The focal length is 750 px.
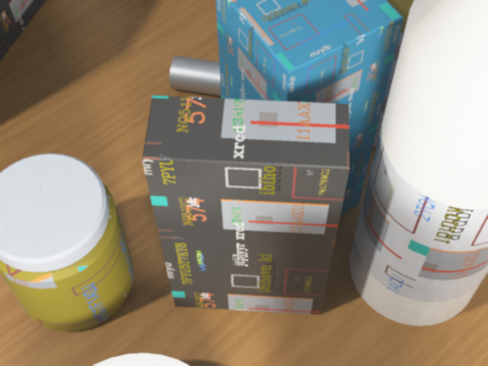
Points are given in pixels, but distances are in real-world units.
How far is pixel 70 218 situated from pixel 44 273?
3.5cm

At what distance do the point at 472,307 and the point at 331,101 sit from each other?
19.2 centimetres

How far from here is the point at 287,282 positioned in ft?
1.524

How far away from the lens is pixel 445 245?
40.4 cm

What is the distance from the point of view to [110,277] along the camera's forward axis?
1.528 ft

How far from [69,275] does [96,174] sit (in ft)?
0.200

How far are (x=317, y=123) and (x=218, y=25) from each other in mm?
98

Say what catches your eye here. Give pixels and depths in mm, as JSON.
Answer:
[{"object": "box", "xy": [247, 199], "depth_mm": 382}]

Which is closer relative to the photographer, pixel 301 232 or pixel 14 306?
pixel 301 232

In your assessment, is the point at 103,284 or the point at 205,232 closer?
the point at 205,232

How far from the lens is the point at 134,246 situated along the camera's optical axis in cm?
53.4

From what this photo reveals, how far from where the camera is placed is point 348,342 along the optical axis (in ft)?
1.625

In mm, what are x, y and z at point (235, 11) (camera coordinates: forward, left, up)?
(392, 4, 90)

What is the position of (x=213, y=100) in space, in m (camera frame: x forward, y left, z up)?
(0.374, 0.015, 0.041)

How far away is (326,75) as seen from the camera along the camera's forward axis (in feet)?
1.277

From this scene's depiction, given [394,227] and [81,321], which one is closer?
[394,227]

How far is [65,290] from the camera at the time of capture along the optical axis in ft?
1.455

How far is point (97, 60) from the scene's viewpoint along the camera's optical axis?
24.67 inches
